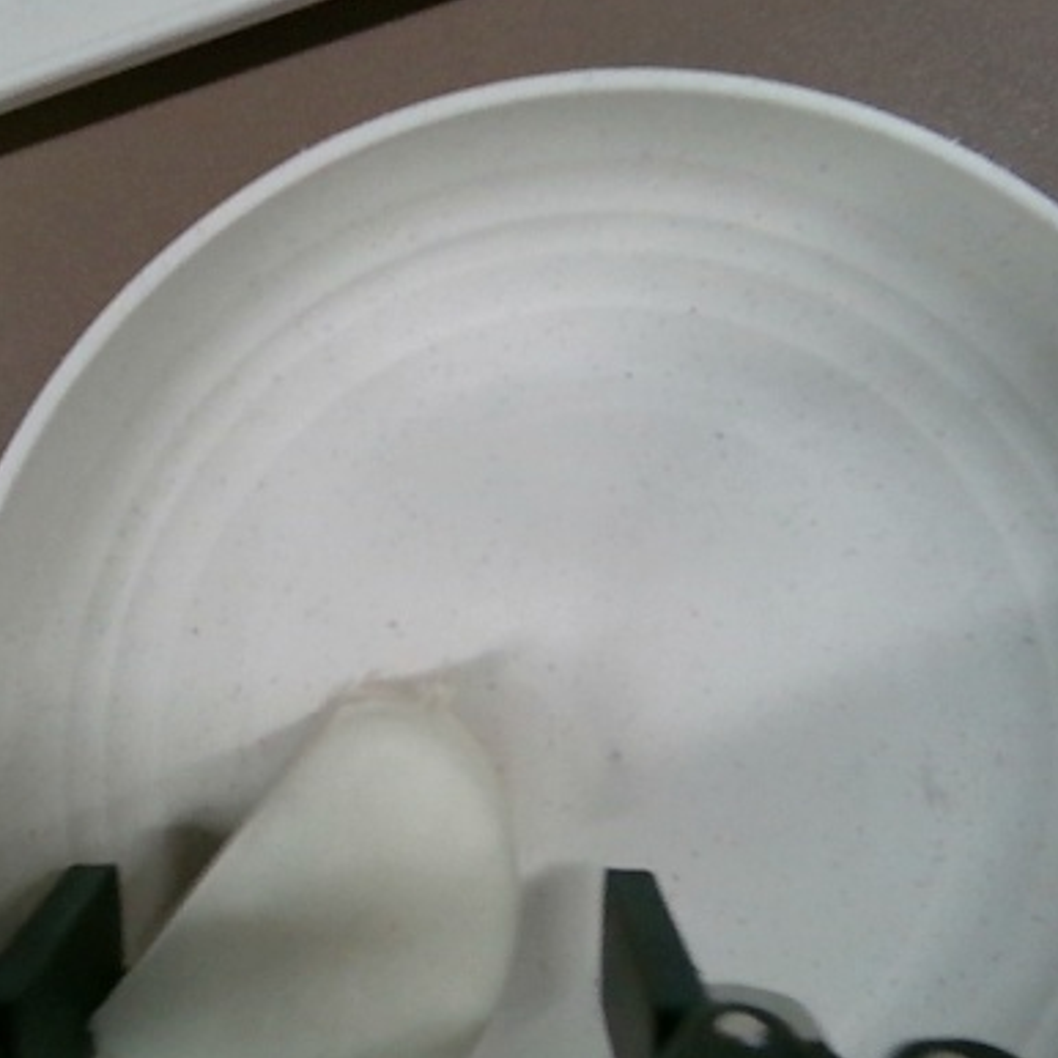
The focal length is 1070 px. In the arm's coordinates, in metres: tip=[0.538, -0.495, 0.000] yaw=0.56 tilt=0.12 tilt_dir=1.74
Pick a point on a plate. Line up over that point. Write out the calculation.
Plate: pixel (820, 522)
Where the gripper would land: (358, 950)
Gap right in the picture ~ 0.075 m
Gap up in the picture ~ 0.064 m
Picture right, in the arm's axes = (cos(yaw), sin(yaw)) = (cos(0.56), sin(0.56)) = (0.847, 0.531)
Picture up, in the arm's axes = (-sin(yaw), cos(yaw)) = (-0.531, 0.847)
Move = gap right * picture right + gap up * picture up = 0.075 * (0.847, 0.531) + 0.064 * (-0.531, 0.847) = (0.030, 0.094) m
New position = tip + move = (0.538, -0.495) + (0.030, 0.094) = (0.568, -0.401) m
Distance to move = sqrt(0.030**2 + 0.094**2) = 0.099 m
Lined up before the move (within 0.02 m)? 0.099 >= 0.02, so no
